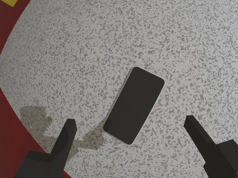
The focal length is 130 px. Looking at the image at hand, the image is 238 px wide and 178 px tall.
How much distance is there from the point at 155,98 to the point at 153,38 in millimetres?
127

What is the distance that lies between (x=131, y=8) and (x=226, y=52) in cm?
24.2

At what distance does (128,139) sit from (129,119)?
4.3 cm

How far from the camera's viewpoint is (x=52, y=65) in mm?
323

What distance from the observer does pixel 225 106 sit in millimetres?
218

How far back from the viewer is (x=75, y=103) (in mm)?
298

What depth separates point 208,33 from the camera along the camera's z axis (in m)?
0.234

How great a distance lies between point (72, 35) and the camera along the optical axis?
12.38 inches

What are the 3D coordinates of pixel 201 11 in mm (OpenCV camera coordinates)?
(195, -182, 239)

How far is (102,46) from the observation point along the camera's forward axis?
291mm

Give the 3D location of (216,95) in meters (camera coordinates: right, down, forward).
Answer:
(0.199, 0.014, 0.225)

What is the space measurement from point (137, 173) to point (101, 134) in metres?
0.121

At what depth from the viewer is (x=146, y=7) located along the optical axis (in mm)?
272

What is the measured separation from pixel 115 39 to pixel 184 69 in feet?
0.523

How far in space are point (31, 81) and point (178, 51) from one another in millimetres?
399

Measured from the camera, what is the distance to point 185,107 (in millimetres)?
240

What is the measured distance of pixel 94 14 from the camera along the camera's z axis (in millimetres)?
304

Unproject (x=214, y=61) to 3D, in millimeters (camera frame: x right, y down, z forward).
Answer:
(200, -58, 229)
